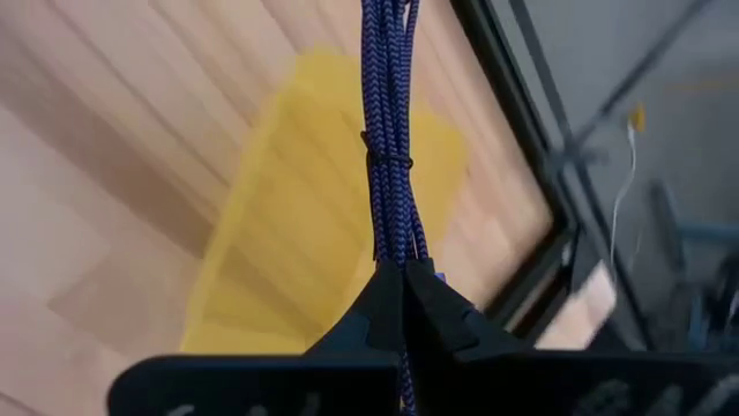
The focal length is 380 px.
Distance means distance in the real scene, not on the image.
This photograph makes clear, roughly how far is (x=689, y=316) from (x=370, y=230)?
3.048 meters

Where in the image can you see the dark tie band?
[382, 158]

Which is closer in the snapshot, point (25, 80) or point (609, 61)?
point (25, 80)

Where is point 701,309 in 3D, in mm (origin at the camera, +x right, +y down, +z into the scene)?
(2159, 638, 2395)

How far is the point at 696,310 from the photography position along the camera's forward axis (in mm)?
2383

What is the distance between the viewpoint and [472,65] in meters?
0.323

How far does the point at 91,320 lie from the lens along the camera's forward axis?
8.47 inches

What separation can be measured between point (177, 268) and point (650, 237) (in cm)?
258.2

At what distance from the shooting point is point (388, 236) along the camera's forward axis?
110mm

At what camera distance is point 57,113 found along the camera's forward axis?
0.638 ft

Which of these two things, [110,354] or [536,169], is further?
[536,169]

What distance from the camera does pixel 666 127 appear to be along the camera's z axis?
6.793 feet

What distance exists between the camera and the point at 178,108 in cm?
22.1

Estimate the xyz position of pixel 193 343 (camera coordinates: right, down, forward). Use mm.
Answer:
(-114, 88, 244)

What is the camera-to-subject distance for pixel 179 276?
234mm

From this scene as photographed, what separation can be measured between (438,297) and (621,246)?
2.362 metres

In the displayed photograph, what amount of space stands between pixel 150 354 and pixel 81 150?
12.8cm

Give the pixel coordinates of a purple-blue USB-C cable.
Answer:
(388,104)

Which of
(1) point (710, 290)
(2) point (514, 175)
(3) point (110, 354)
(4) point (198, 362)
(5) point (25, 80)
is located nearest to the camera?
(4) point (198, 362)
